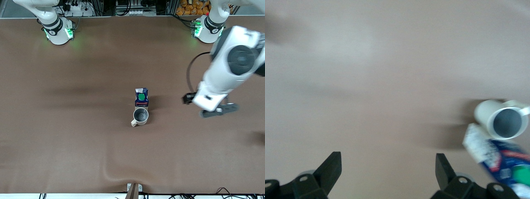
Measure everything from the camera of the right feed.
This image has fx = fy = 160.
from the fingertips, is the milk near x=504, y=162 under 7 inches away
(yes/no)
No
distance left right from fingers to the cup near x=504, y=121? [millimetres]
Right: 304 millimetres
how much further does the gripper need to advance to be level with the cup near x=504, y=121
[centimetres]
27.7 centimetres
